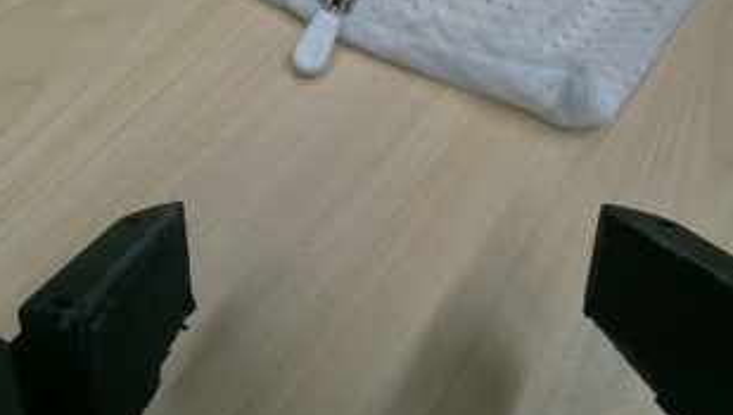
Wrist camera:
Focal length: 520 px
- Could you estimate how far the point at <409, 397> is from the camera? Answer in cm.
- about 11.1 centimetres
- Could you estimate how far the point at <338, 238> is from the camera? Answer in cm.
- about 12.6 centimetres
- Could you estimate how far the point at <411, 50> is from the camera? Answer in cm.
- about 15.7 centimetres
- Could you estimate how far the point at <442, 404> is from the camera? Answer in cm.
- about 11.2 centimetres
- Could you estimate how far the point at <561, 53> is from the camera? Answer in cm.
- about 16.5 centimetres
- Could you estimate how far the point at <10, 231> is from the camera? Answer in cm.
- about 11.6 centimetres
